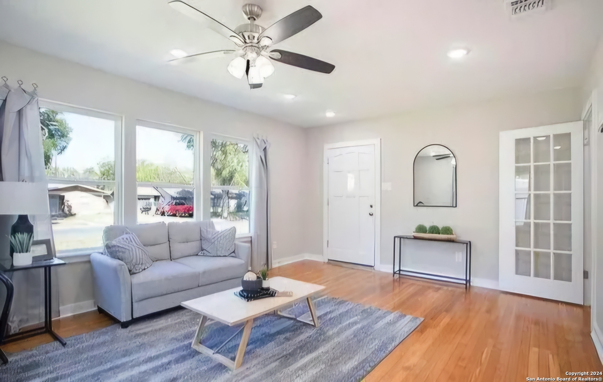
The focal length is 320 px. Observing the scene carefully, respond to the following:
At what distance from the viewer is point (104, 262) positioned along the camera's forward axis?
9.59ft

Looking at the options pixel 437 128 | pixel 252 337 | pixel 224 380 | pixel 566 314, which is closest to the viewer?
pixel 224 380

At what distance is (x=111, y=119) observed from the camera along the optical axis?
3.51 metres

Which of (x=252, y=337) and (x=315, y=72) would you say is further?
(x=315, y=72)

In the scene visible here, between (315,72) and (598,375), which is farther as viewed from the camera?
(315,72)

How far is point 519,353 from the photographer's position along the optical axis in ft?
7.80

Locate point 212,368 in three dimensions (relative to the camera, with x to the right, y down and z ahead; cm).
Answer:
(-60, 120, 214)

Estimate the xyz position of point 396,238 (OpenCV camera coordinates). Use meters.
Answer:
(1.47, 0.73, 4.90)

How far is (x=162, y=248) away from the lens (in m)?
3.58

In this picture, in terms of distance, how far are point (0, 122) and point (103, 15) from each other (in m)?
1.34

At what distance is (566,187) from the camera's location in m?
3.60

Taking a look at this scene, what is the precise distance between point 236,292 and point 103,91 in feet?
8.47

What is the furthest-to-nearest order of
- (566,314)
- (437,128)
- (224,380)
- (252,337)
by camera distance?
1. (437,128)
2. (566,314)
3. (252,337)
4. (224,380)

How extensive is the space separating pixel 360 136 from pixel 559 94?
8.58 feet

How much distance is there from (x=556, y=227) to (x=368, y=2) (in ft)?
11.1

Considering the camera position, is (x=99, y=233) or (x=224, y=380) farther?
(x=99, y=233)

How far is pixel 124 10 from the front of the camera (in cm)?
228

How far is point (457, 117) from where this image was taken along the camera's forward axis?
14.5 feet

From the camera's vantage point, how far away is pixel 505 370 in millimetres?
2148

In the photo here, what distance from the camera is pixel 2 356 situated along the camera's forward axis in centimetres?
223

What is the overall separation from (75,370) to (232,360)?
3.37ft

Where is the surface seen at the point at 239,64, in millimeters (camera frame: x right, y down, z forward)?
(-444, -903, 2254)

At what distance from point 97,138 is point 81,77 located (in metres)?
0.63
